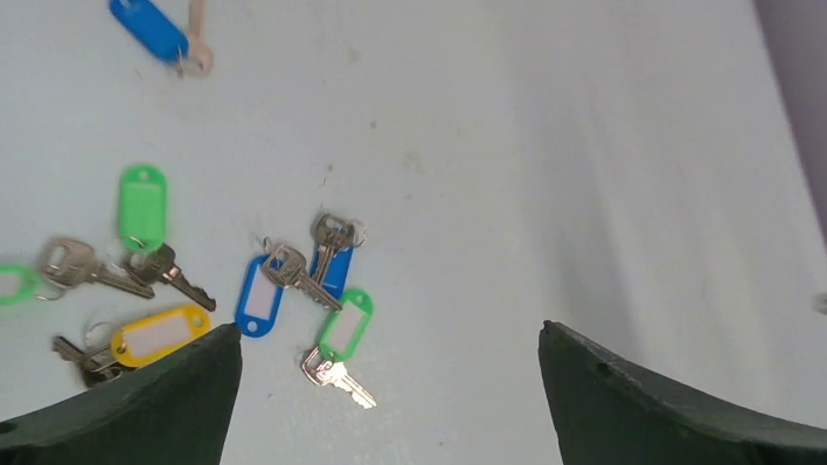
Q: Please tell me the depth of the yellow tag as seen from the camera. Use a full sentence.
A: The yellow tag appears at a camera distance of 10.1 in.
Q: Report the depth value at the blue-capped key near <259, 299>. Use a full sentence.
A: Looking through the camera, the blue-capped key near <259, 299> is about 11.4 in away.
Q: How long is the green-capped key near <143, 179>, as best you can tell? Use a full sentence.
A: At full length, the green-capped key near <143, 179> measures close to 1.9 in.
